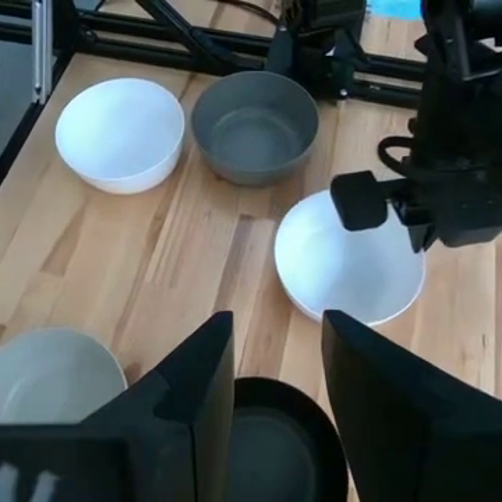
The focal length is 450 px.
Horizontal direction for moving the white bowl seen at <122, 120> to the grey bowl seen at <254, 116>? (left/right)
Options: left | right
right
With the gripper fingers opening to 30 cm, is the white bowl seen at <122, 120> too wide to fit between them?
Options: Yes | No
No
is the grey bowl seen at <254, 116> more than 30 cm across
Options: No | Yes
No
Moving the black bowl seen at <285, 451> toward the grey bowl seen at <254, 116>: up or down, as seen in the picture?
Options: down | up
up
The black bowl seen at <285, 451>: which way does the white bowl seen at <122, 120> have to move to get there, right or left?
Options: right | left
right
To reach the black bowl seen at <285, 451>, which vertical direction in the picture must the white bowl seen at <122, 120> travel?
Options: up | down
down
